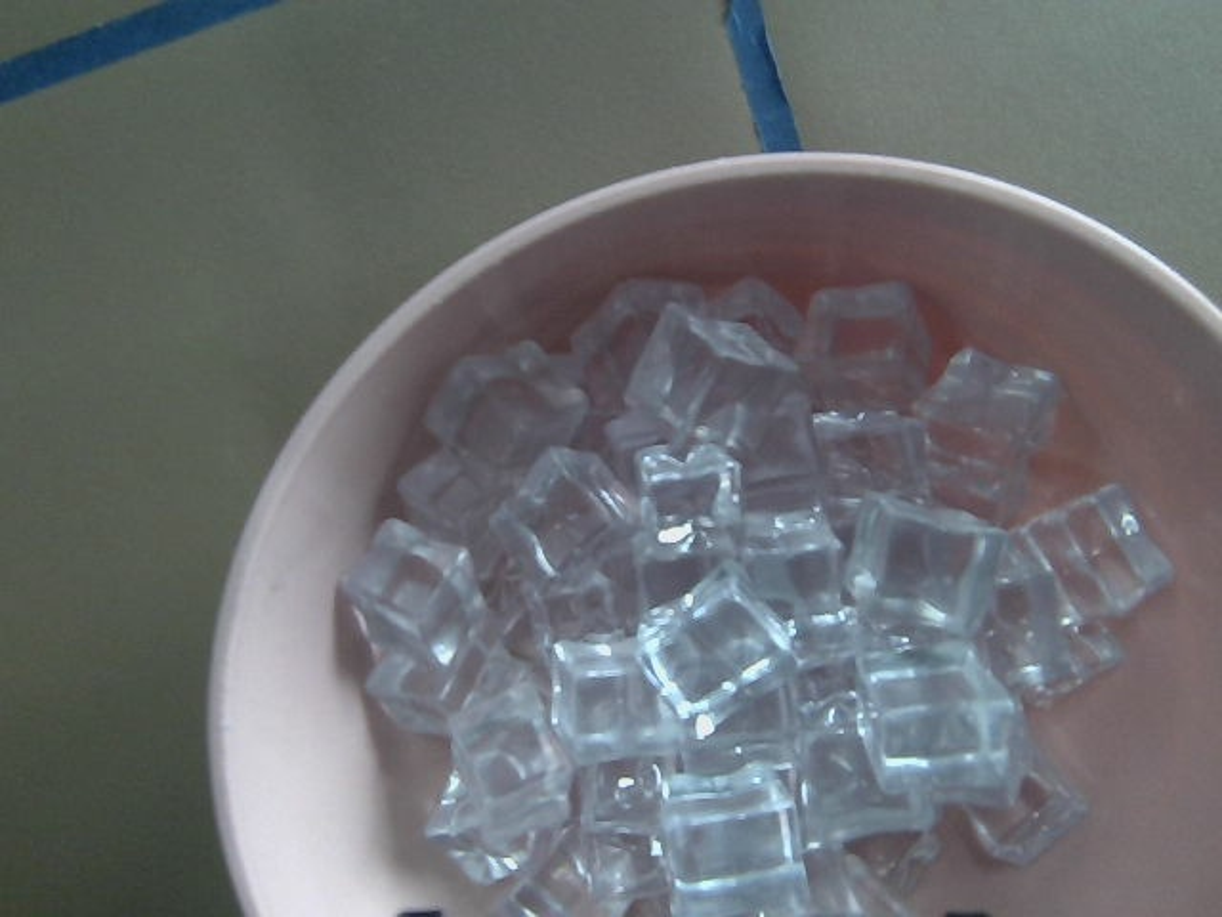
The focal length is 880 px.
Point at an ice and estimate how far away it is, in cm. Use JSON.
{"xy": [863, 352], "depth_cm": 18.8}
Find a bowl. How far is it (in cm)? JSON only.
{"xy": [325, 791], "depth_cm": 17.9}
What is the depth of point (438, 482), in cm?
18.6
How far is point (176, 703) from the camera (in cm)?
25.6
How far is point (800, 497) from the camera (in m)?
0.19
